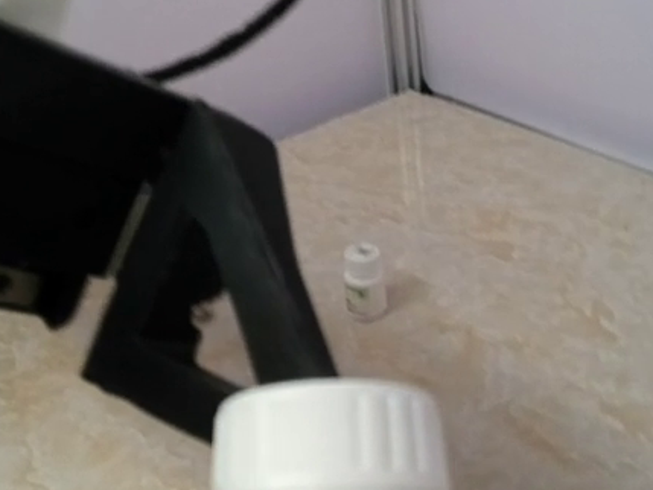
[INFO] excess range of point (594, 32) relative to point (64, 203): 57.1 centimetres.
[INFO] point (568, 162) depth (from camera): 74.1 centimetres.
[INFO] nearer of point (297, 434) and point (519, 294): Point (297, 434).
